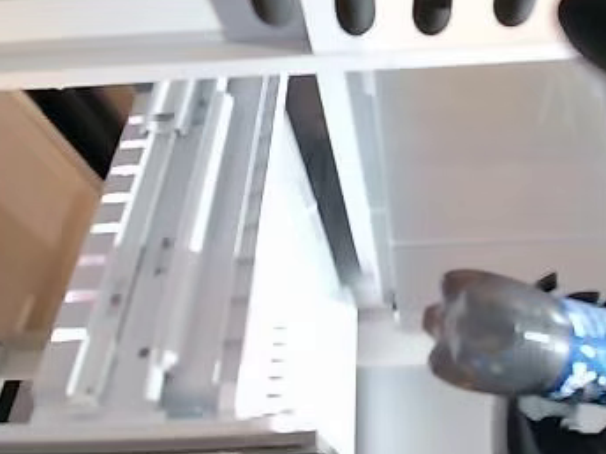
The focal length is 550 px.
Q1. depth of the spot at pixel (x=221, y=310)
A1. 40.0 centimetres

Q2. From where this photo was taken, how far away is the spot at pixel (x=104, y=227)?
A2. 47.1 centimetres

Q3. From where the camera sits, does the spot at pixel (x=177, y=197) lie nearer than the spot at pixel (x=210, y=6)? True or false?
A3. false

Q4. quick check: the spot at pixel (x=221, y=104) or the spot at pixel (x=286, y=6) closer to cam?
A4. the spot at pixel (x=286, y=6)

